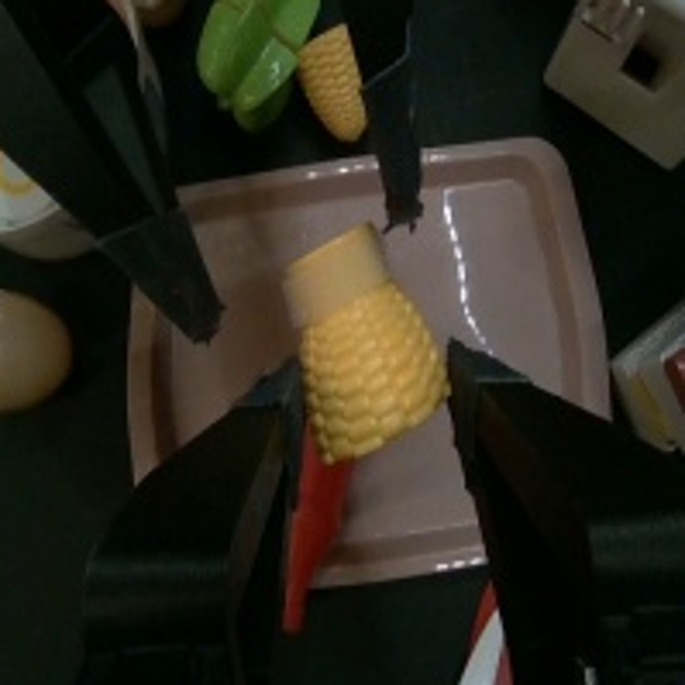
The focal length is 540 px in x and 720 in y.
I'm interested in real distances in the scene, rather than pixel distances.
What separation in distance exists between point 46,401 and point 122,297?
0.178ft

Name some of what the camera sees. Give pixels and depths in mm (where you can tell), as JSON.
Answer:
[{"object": "red chilli", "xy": [318, 528], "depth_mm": 236}, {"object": "corn", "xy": [366, 366]}, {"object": "pink tray", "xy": [545, 235], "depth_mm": 276}]

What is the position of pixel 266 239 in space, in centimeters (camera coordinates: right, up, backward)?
(-4.0, 4.1, -28.5)

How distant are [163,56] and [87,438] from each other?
0.165m

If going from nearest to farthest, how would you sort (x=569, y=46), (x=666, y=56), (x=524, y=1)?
1. (x=666, y=56)
2. (x=569, y=46)
3. (x=524, y=1)

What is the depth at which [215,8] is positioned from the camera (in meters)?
0.265

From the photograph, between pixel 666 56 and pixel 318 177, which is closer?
pixel 666 56

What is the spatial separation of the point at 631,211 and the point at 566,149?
0.042 meters

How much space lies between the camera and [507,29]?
0.302 meters

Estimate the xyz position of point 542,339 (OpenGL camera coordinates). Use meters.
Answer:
(0.101, 0.001, -0.272)

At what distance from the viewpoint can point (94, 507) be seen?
26.9cm

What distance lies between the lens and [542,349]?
27.1 cm

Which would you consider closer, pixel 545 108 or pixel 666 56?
pixel 666 56

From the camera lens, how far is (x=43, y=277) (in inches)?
11.39

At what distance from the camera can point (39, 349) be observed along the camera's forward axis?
0.824 ft

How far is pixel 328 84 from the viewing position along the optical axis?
26.3 centimetres

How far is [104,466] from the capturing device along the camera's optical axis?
272 mm

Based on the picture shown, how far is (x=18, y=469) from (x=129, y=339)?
0.072 m
